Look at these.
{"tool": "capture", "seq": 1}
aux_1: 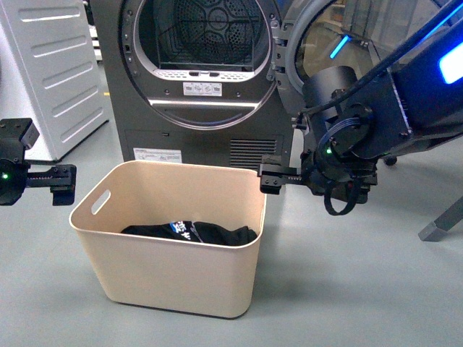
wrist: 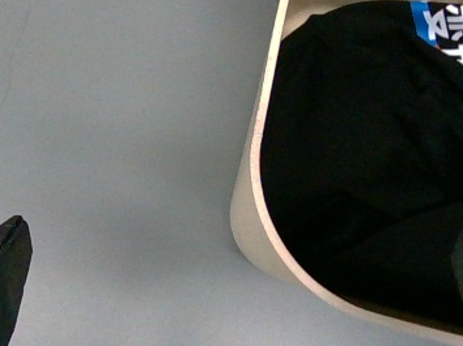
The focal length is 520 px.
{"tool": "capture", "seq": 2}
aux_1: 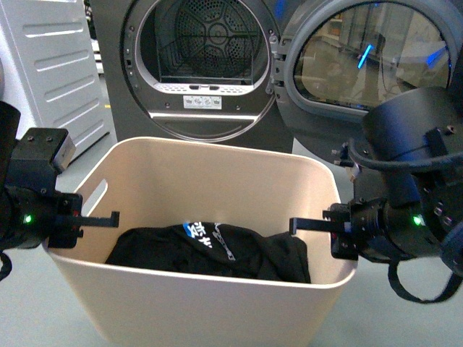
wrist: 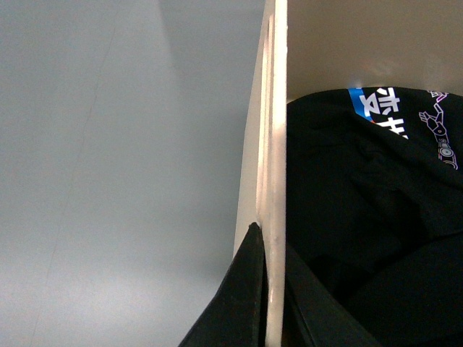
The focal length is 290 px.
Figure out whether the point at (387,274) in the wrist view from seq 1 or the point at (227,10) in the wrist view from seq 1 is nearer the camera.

The point at (387,274) in the wrist view from seq 1 is closest.

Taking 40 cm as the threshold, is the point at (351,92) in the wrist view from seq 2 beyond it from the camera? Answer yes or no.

no

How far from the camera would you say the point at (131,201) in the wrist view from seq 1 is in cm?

Roughly 39.1 cm.

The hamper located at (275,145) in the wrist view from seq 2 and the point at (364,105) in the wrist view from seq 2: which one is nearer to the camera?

I'd say the hamper located at (275,145) in the wrist view from seq 2.

